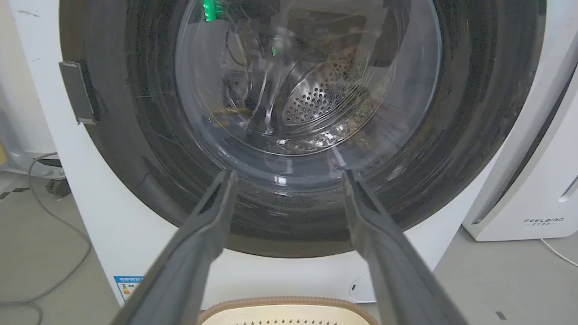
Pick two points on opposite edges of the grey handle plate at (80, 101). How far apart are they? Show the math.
Real size ≈ 6.1 cm
Edges: (68, 61), (88, 124)
Size in the image = √((88 - 68)² + (124 - 61)²) = 66 px
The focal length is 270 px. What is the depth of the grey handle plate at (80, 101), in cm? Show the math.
Distance from the camera = focal length · real size / size in the image = 270 · 6.1 / 66 = 25.0 cm
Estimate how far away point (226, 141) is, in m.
0.359
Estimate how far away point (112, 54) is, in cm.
24.9
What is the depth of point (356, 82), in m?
0.350
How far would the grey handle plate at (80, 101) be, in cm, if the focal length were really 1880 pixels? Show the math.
Distance from the camera = focal length · real size / size in the image = 1880 · 6.1 / 66 = 173.8 cm
